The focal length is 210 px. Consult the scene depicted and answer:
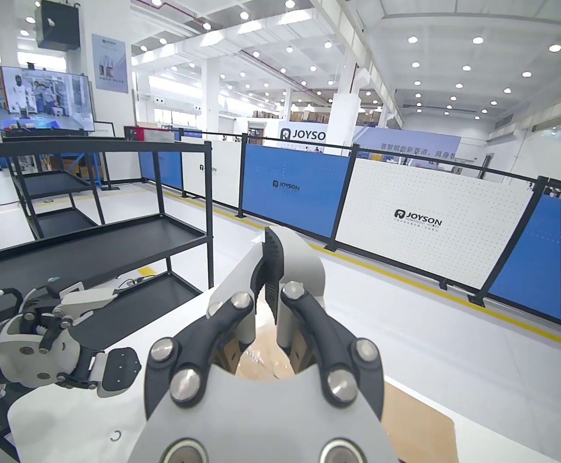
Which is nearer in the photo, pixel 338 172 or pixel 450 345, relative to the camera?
pixel 450 345

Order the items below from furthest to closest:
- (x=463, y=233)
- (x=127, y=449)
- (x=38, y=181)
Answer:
(x=463, y=233), (x=38, y=181), (x=127, y=449)

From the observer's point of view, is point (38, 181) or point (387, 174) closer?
point (38, 181)

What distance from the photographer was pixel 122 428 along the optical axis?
1.165 feet

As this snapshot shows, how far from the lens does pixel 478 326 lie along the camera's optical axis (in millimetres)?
1573

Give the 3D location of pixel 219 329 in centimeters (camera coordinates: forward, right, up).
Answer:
(7.4, -1.8, -3.4)

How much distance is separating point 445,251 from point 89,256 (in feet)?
8.158

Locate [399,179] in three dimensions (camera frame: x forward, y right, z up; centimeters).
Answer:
(195.1, 120.3, 48.3)

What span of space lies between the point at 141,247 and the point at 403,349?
63.77 inches

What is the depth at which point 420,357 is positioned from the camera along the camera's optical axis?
51.39 inches

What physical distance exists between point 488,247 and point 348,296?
50.11 inches

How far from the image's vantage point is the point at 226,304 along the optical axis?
0.083m

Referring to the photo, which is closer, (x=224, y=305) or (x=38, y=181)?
(x=224, y=305)

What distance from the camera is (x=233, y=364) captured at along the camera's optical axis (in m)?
0.082

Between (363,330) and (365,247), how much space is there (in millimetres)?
1044

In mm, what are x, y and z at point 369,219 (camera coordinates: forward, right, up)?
(2203, 1017, 115)

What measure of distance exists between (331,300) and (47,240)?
168.2 centimetres

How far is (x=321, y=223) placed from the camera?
2.440 metres

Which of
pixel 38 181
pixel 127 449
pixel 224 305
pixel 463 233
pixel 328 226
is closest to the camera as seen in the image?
pixel 224 305

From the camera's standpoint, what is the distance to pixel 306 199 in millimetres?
2460

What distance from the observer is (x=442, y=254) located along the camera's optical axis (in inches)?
74.80

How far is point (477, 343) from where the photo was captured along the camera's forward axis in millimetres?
1421

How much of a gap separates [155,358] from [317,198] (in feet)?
7.933
